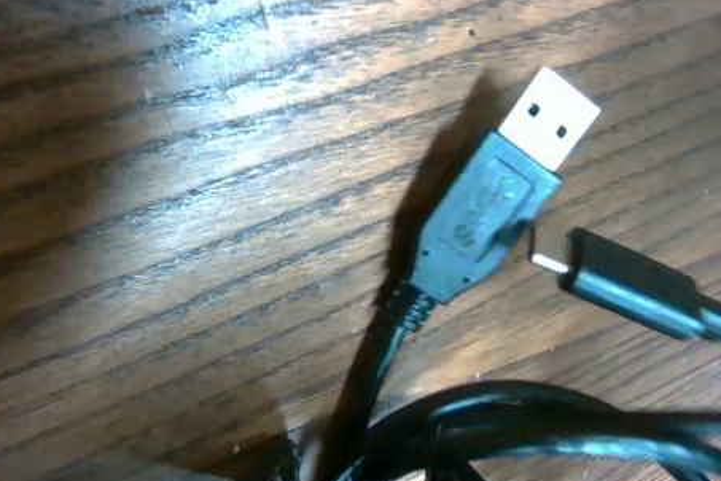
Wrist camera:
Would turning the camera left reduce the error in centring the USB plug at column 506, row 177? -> no
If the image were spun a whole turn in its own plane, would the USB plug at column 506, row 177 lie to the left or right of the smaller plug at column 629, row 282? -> left
